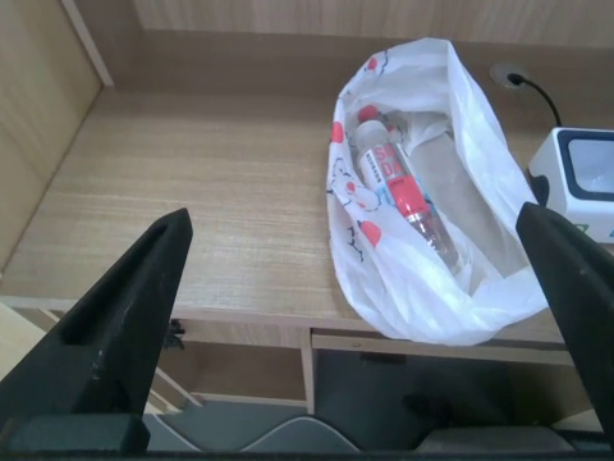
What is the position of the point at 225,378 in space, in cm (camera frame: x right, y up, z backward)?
(-18.4, -33.5, -95.3)

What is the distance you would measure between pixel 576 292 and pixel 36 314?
0.545 meters

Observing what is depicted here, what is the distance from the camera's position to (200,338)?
51.0 cm

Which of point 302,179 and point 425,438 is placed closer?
point 302,179

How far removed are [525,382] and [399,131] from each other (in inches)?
30.73

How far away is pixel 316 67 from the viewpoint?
63.5 centimetres

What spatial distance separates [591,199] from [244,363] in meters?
0.775

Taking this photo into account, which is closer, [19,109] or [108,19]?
[19,109]

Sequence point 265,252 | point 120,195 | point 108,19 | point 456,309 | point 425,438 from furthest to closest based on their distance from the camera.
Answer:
point 425,438 > point 108,19 > point 120,195 > point 265,252 > point 456,309

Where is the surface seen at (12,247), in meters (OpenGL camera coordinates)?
(-0.316, -0.019, -0.453)

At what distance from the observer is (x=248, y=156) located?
530 mm

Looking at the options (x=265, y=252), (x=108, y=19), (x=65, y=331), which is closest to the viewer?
(x=65, y=331)

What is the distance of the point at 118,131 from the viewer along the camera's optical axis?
0.553 m

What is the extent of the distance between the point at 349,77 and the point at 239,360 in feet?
2.193

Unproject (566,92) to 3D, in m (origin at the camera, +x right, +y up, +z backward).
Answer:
(0.379, 0.201, -0.612)

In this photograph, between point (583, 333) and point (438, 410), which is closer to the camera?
point (583, 333)

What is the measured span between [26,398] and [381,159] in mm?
422

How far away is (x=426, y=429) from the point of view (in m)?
1.003

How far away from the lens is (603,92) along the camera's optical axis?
616 mm

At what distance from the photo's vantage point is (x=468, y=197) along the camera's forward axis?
0.481 metres

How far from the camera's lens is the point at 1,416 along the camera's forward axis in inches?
2.63

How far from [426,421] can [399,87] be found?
0.829 metres

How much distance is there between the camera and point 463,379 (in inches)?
42.05
